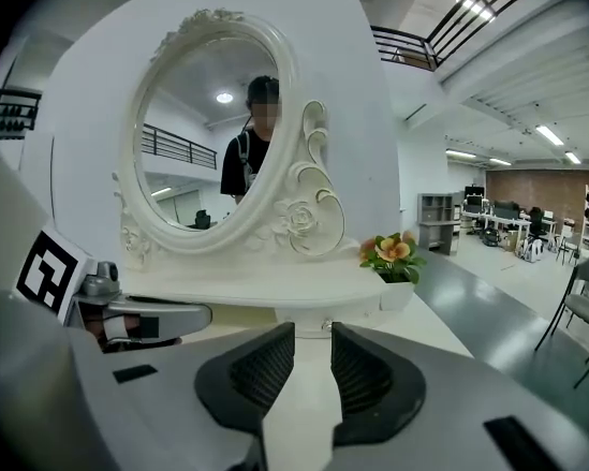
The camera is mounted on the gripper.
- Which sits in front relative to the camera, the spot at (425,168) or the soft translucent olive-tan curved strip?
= no soft translucent olive-tan curved strip in this image
